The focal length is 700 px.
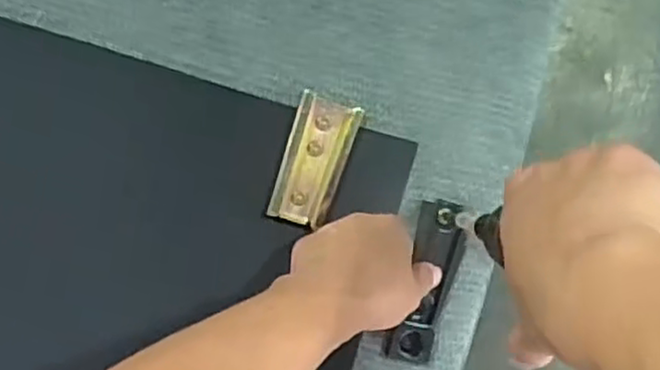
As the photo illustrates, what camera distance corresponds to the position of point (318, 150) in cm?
51.5

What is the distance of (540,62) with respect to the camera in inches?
21.11

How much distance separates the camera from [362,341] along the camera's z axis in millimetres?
520

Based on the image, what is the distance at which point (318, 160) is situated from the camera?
1.692ft

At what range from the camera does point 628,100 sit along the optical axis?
0.683 meters

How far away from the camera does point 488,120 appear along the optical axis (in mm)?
515

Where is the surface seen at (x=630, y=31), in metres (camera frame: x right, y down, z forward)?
(0.293, -0.149, 0.685)

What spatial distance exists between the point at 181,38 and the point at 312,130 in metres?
0.111

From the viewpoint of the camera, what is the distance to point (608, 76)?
67.8 centimetres

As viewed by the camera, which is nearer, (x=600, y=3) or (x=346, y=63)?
(x=346, y=63)

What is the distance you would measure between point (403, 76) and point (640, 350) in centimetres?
33.0

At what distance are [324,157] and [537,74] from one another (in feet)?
0.574

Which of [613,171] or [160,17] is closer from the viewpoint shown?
[613,171]

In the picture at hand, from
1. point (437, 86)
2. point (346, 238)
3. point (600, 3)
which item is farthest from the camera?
point (600, 3)

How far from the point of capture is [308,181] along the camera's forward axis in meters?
0.517

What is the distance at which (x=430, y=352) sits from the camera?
0.523 metres

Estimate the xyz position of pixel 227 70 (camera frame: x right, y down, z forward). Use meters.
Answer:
(-0.073, -0.082, 0.500)

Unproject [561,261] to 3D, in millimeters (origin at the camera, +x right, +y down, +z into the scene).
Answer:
(90, 30, 272)

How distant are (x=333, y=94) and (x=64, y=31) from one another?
0.618ft

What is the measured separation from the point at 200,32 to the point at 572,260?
315mm

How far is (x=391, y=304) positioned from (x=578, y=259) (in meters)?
0.187

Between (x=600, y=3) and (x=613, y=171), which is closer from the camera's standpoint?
(x=613, y=171)

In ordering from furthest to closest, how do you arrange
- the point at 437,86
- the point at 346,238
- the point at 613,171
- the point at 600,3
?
the point at 600,3 > the point at 437,86 > the point at 346,238 > the point at 613,171
